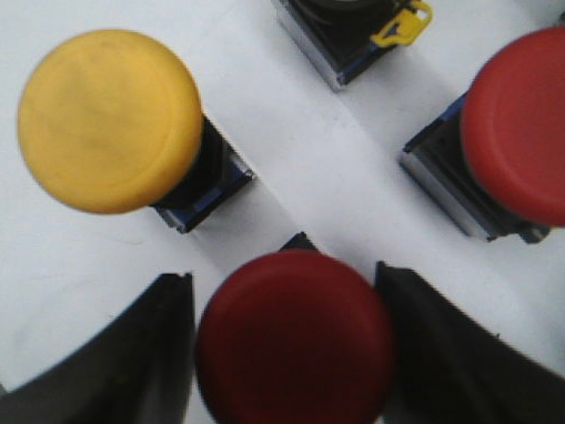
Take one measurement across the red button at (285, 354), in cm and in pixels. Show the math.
Real span ≈ 3.7 cm
Edges: (197, 371), (391, 334)
Span in pixels = √((391 − 197)² + (371 − 334)²) = 197 px
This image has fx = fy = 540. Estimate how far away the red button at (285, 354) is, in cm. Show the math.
Depth = focal length × real span / span in pixels = 540 × 3.7 / 197 = 10.1 cm
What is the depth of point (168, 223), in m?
0.167
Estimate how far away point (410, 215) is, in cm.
17.6
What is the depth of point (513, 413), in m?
0.066
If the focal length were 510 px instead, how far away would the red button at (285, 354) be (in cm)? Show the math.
Depth = focal length × real span / span in pixels = 510 × 3.7 / 197 = 9.6 cm
